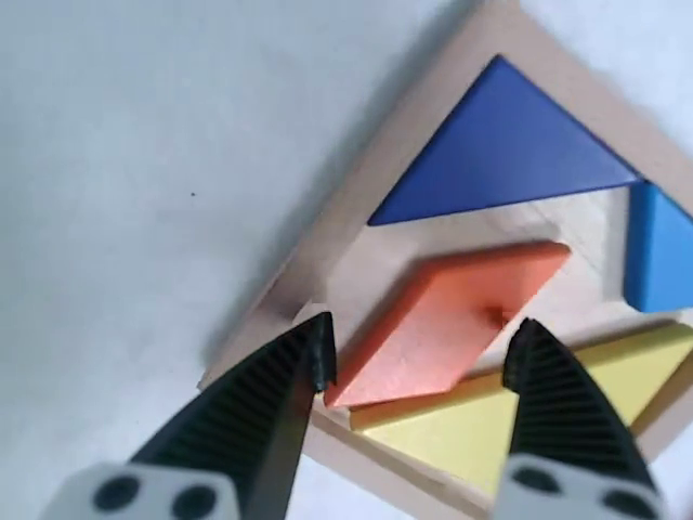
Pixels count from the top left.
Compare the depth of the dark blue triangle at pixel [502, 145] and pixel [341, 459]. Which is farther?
pixel [341, 459]
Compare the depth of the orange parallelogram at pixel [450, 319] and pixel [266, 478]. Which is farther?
the orange parallelogram at pixel [450, 319]
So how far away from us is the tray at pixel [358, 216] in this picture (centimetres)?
12.5 centimetres
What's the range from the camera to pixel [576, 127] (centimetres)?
12.1 centimetres
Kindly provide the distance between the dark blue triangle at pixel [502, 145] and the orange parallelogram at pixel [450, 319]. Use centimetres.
4.7 centimetres
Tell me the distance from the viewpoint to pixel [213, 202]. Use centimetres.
13.0 centimetres
